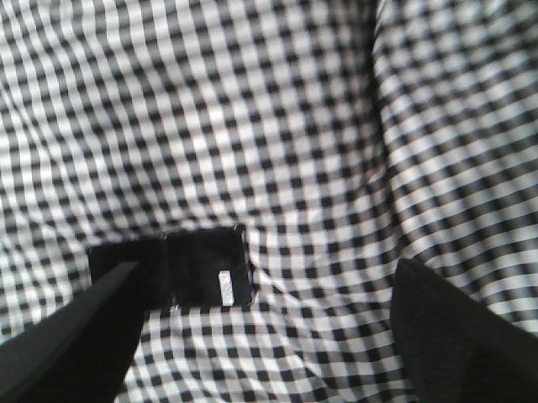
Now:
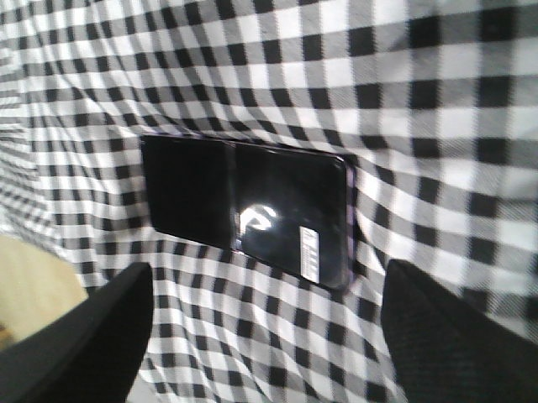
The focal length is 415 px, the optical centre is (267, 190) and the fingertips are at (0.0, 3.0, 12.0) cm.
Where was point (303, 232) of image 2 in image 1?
[220, 277]
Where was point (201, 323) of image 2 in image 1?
[154, 365]
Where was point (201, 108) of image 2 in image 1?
[145, 217]
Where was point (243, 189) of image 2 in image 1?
[174, 263]
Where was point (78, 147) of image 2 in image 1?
[35, 266]
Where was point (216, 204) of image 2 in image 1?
[154, 279]
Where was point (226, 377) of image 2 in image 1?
[179, 398]
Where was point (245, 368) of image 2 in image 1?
[194, 382]
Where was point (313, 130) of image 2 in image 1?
[222, 214]
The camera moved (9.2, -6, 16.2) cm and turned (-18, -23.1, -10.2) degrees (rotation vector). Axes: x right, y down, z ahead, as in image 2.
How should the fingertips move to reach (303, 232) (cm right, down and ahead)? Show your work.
Same point in image 1: (220, 277)
Lens distortion: small
With the camera's turn undone = (220, 277) rotated by (18, 23.1, 10.2) degrees = (388, 150)
Parallax in x = 388 - 303 = 85 px
Pixels from centre = 388 - 267 = 121 px
Depth = (focal length * move right - pixels from centre * move ahead) / parallax = (415 * 9.2 - 121 * 16.2) / 85 = (3818 - 1960.2) / 85 = 1857.8 / 85 = 21.9 cm
Right of the camera = (x - centre x) * depth / focal length = (303 - 267) * 21.9 / 415 = 1.9 cm
Down from the camera = (y - centre y) * depth / focal length = (232 - 190) * 21.9 / 415 = 2.2 cm
From the fingertips = (right, down, depth) - fingertips = (1.9, 2.2, 21.9) - (0.0, 3.0, 12.0) = (1.9, -0.8, 9.9) cm
Between the fingers? no
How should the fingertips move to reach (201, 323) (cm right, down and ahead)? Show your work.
Same point in image 1: (154, 365)
Lens distortion: small
With the camera's turn undone = (154, 365) rotated by (18, 23.1, 10.2) degrees = (312, 215)
Parallax in x = 312 - 201 = 111 px
Pixels from centre = 312 - 267 = 45 px
Depth = (focal length * move right - pixels from centre * move ahead) / parallax = (415 * 9.2 - 45 * 16.2) / 111 = (3818 - 729) / 111 = 3089 / 111 = 27.8 cm
Right of the camera = (x - centre x) * depth / focal length = (201 - 267) * 27.8 / 415 = -4.4 cm
Down from the camera = (y - centre y) * depth / focal length = (323 - 190) * 27.8 / 415 = 8.9 cm
From the fingertips = (right, down, depth) - fingertips = (-4.4, 8.9, 27.8) - (0.0, 3.0, 12.0) = (-4.4, 5.9, 15.8) cm
Between the fingers? no
